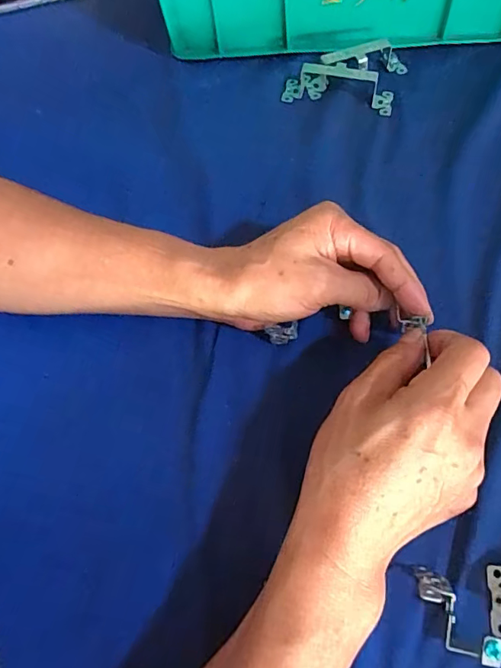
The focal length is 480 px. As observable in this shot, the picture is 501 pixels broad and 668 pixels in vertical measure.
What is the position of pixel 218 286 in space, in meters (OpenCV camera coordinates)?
(-0.017, -0.032, 0.300)

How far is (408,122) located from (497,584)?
0.368 m

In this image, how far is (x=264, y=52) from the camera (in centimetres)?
47.1

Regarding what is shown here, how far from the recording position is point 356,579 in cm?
23.6

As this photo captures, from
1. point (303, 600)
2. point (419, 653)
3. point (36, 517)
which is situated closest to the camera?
point (303, 600)

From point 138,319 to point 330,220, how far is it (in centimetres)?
15.8

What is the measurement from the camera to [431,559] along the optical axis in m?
0.281

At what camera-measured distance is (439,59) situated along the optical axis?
0.438 m

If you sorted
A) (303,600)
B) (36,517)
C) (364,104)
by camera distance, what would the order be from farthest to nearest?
(364,104)
(36,517)
(303,600)

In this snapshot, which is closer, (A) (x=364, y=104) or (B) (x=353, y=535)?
(B) (x=353, y=535)

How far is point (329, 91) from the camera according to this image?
17.08 inches

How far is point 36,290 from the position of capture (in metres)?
0.340

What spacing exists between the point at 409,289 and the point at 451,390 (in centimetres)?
7.7

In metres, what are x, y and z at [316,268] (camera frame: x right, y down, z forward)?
(0.041, -0.040, 0.278)

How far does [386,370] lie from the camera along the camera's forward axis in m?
0.263

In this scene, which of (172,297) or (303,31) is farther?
(303,31)

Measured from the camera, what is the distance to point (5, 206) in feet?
1.097

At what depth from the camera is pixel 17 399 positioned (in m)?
0.352

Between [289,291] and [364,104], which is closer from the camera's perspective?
[289,291]

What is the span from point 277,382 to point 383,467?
110 mm

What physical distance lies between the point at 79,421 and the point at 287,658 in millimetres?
191

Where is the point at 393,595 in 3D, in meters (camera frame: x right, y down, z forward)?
(0.083, 0.143, 0.279)

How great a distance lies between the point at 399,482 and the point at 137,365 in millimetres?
195
